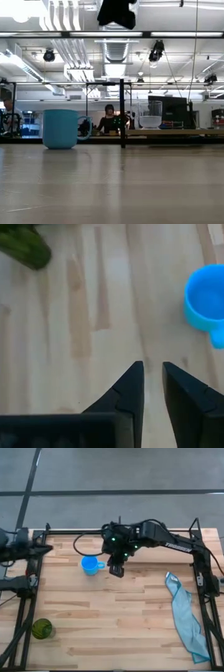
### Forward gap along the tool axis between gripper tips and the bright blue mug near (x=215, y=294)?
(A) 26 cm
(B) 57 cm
A

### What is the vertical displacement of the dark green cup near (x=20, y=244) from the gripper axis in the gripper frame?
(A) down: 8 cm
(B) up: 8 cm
B

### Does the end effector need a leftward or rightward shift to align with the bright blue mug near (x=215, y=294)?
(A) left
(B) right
B

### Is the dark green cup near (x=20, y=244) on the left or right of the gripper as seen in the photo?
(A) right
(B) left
B

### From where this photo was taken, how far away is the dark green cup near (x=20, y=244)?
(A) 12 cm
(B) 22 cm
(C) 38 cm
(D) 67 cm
C

